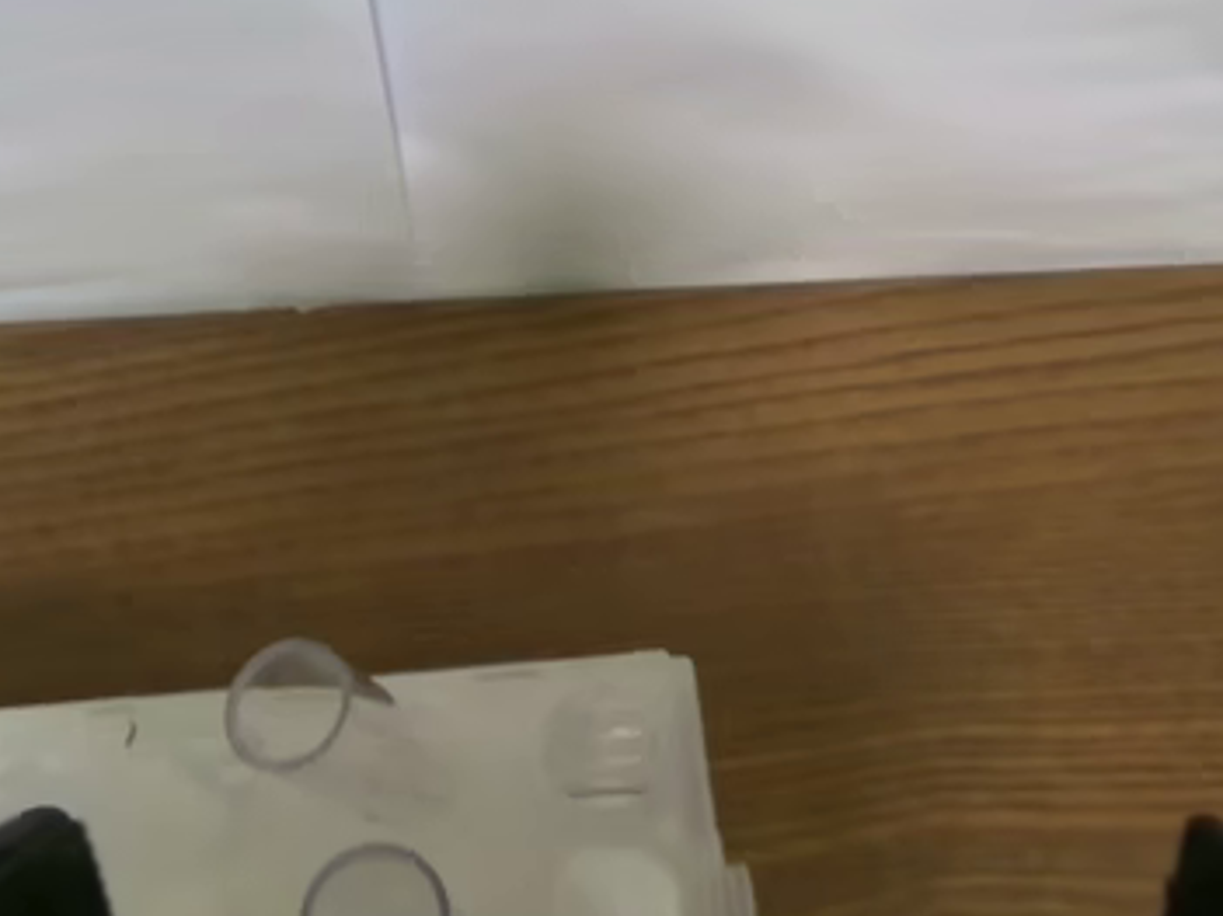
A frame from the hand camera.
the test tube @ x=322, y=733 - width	0.019 m
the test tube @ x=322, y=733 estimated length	0.036 m
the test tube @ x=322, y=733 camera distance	0.181 m
